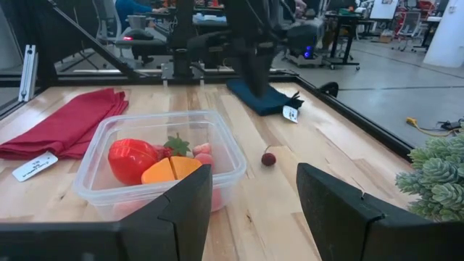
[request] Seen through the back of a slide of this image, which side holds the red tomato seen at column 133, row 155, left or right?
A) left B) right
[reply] B)
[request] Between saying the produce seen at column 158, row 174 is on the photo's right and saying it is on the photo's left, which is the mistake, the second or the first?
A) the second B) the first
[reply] B)
